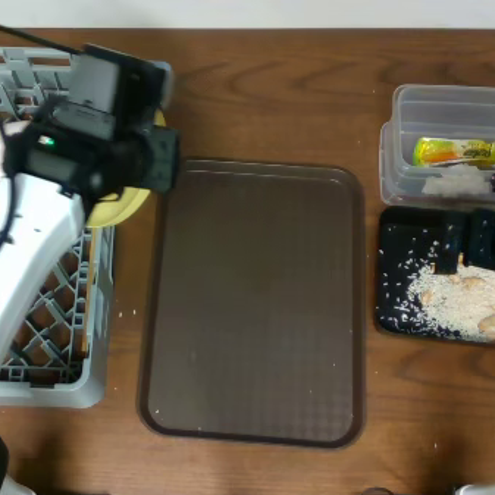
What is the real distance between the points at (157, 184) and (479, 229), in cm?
33.1
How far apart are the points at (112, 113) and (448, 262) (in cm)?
37.9
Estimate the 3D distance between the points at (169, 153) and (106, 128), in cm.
12.3
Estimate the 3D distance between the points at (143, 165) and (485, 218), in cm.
35.4
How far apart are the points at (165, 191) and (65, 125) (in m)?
0.15
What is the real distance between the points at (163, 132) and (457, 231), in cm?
32.4
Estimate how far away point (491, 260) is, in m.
0.67
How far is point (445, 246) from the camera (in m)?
0.70
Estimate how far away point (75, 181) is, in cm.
50.9
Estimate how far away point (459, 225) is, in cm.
70.6
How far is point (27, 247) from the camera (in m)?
0.48
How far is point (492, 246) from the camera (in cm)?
67.3
